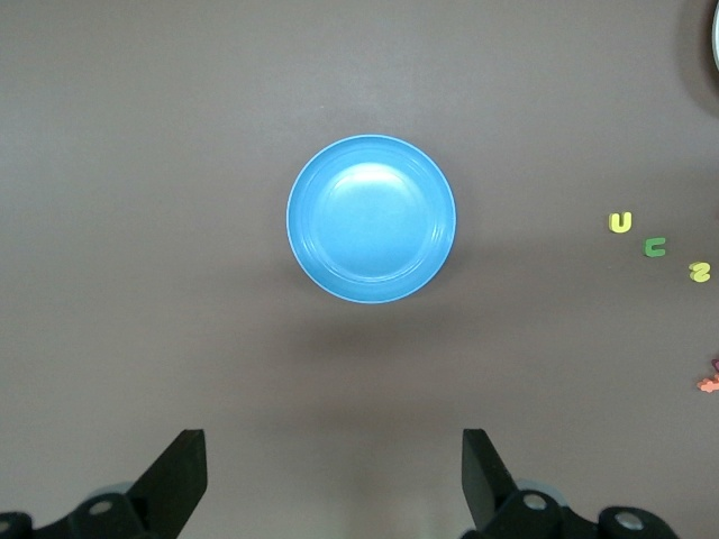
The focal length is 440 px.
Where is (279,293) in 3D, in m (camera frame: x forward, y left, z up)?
(0.554, 0.107, -0.024)

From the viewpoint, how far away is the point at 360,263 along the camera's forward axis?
21.08 inches

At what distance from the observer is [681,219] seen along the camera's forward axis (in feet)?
1.721

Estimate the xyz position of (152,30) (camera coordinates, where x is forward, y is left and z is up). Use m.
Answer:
(0.486, 0.237, 0.275)

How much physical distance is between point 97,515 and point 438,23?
0.526 metres

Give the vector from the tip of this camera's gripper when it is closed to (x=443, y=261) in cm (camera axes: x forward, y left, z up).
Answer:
(35.1, -10.5, 7.8)

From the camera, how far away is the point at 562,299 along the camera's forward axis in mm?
550

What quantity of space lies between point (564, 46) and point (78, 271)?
2.114 feet

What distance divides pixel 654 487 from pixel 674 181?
42.6cm

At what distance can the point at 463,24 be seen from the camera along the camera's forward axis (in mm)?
479

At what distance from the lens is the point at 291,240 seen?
51.2 cm

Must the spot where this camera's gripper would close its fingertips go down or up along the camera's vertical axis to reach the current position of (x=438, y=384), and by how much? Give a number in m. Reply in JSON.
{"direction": "down", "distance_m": 0.084}

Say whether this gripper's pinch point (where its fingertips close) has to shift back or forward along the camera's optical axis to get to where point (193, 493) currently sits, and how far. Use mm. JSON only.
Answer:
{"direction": "back", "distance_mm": 25}

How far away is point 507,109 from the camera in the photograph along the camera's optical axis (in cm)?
49.9

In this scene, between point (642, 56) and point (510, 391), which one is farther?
point (510, 391)

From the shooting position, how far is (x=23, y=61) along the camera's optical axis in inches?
19.51

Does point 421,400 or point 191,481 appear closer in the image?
point 191,481

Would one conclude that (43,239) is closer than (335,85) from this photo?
No

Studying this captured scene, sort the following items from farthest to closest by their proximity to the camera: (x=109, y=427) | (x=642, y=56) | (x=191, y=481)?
1. (x=109, y=427)
2. (x=642, y=56)
3. (x=191, y=481)

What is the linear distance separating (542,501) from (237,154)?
1.627ft

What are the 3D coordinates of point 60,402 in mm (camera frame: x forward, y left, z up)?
(596, 418, -177)

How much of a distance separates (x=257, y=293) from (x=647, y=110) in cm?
51.1

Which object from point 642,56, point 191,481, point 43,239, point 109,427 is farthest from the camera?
point 109,427

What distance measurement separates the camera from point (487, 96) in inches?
19.53

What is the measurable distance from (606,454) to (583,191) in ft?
1.200

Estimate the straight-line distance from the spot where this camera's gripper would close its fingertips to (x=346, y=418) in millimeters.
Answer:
449

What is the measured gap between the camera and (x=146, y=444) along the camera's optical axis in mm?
608
